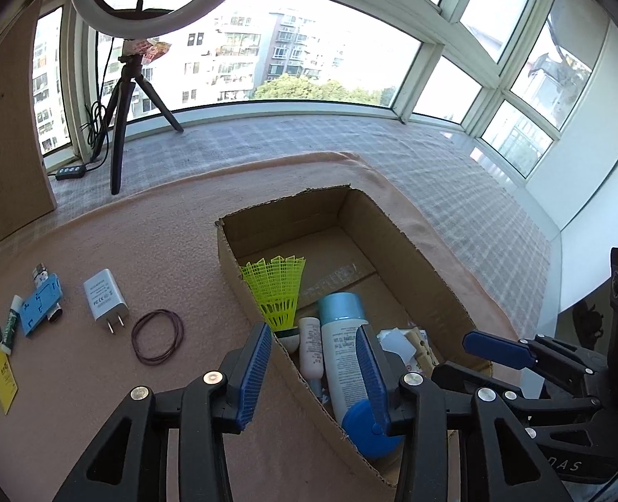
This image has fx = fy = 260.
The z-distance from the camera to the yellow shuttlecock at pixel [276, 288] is 20.8 cm.
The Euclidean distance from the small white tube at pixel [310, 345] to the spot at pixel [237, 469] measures 12.8 cm.
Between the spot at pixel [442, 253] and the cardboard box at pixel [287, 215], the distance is 25.7 cm.
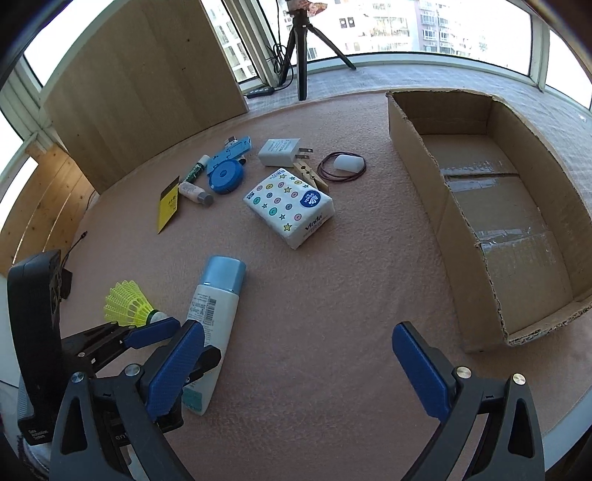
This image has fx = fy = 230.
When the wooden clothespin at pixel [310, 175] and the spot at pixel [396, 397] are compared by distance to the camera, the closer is the spot at pixel [396, 397].
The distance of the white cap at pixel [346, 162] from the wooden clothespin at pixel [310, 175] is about 4.1 cm.
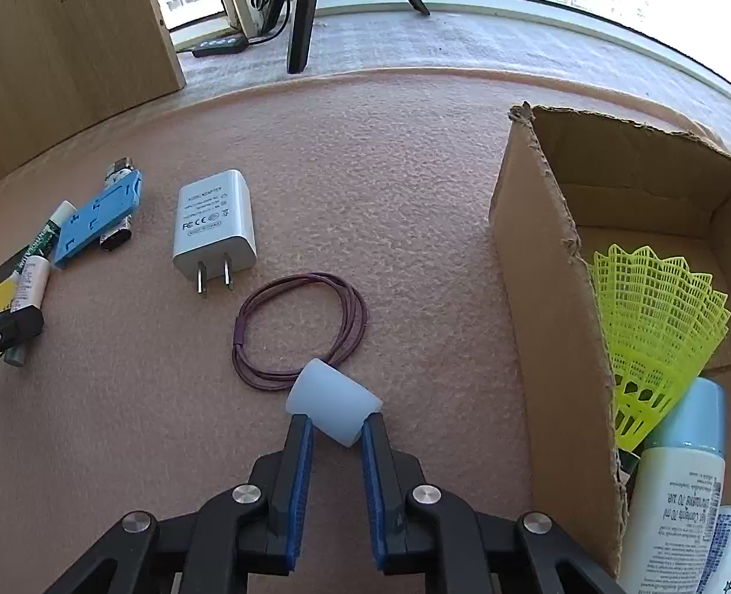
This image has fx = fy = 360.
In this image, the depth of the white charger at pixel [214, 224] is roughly 14.6 cm.
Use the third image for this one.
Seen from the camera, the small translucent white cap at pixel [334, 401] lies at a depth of 11.9 cm.
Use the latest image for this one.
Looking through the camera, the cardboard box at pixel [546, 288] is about 10.0 cm away.
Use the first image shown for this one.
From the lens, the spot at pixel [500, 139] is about 105.9 cm away.
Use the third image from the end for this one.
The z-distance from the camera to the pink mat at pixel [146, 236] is 25.4 cm.
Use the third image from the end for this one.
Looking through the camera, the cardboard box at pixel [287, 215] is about 26.7 cm away.
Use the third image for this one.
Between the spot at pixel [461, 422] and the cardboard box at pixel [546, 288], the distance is 5.7 cm.
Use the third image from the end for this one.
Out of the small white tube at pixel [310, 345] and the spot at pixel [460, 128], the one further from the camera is the spot at pixel [460, 128].
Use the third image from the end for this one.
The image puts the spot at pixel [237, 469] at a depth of 14.2 cm.
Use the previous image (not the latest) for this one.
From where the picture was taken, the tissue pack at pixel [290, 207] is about 19.6 cm away.
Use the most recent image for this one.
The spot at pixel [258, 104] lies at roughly 22.9 cm from the camera.
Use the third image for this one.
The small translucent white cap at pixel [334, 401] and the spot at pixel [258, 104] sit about 21.8 cm from each other.
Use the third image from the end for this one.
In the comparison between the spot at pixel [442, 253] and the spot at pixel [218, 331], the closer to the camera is the spot at pixel [218, 331].
